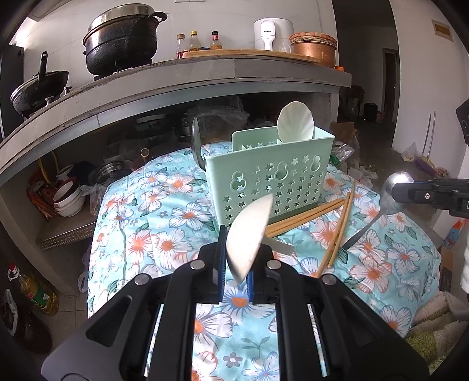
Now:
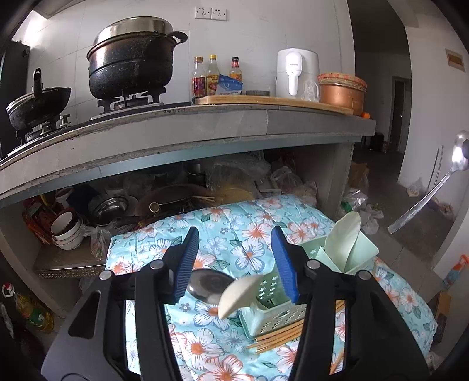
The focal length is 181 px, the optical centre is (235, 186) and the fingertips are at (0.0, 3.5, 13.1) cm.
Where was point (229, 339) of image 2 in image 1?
[200, 239]
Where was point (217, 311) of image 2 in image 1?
[191, 215]
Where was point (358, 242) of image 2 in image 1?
[316, 136]
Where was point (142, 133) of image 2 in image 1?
[133, 83]
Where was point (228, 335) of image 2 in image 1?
[200, 235]
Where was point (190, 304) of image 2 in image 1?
[167, 211]
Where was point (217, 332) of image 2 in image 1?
[189, 232]
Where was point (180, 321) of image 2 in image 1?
[156, 226]
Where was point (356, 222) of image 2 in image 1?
[308, 114]
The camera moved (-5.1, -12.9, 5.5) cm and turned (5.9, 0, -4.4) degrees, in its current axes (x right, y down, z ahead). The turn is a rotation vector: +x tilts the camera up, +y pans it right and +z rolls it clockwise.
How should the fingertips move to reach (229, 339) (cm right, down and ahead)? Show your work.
In image 1: (200, 239)
Lens distortion: too large to triangulate
Depth ~ 19.8 cm
Right of the camera ~ -1.0 cm
Down from the camera ~ 23.1 cm
Offset = (right, down, depth) - fingertips = (-1.0, 23.1, 19.8) - (0.0, 3.5, 13.1) = (-1.0, 19.6, 6.7) cm
If I closed now, would that point be between the fingertips? no
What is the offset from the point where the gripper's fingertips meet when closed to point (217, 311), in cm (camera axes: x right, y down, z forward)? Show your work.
In image 1: (191, 215)
Lens distortion: too large to triangulate
Depth ~ 24.1 cm
Right of the camera ~ -3.0 cm
Down from the camera ~ 20.5 cm
Offset = (right, down, depth) - fingertips = (-3.0, 20.5, 24.1) - (0.0, 3.5, 13.1) = (-3.0, 17.0, 11.0) cm
If I closed now, would that point be between the fingertips? no
